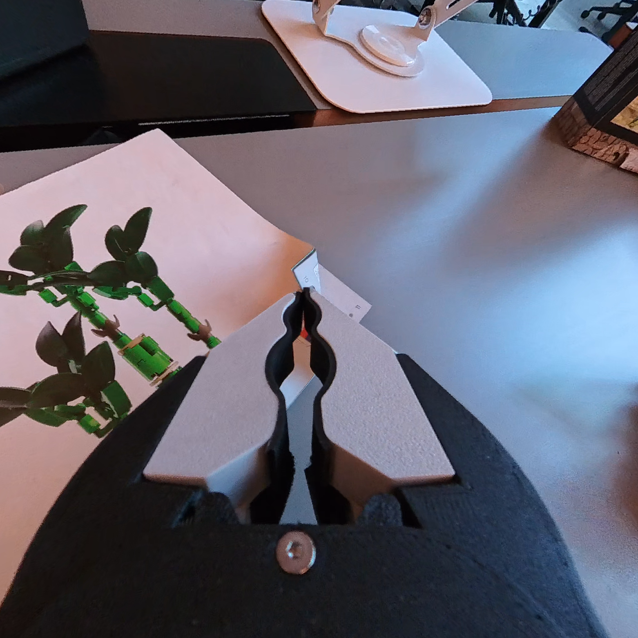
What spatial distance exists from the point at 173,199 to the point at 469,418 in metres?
0.19

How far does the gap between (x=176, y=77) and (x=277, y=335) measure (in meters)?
0.24

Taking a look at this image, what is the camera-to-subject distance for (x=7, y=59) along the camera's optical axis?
0.18 m

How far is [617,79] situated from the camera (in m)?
0.34

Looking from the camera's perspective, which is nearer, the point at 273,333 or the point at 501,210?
the point at 273,333

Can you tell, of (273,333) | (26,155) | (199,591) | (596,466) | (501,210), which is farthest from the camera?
(501,210)

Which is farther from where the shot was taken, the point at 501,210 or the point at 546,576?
the point at 501,210

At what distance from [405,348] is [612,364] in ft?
0.55

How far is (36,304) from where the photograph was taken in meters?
0.14

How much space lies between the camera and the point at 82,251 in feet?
0.53

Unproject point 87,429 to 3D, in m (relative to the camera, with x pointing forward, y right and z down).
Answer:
(0.128, -0.094, 0.045)

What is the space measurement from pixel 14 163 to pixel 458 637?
253mm

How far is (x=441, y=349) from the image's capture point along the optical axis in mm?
203

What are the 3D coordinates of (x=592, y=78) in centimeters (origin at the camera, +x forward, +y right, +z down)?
(37.0, 29.3, -25.8)

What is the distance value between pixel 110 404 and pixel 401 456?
4.91 inches

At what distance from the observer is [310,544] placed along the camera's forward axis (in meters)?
0.05

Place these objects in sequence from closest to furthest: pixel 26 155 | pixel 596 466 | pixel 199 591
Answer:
pixel 199 591, pixel 26 155, pixel 596 466

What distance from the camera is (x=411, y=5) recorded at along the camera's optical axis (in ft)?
7.63

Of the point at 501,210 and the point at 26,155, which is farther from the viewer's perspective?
the point at 501,210

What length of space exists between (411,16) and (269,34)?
0.690 feet

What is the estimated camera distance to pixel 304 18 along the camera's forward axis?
1.076ft

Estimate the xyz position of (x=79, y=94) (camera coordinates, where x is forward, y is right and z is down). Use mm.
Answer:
(204, -152, -142)

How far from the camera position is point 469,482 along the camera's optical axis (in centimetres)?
6.4
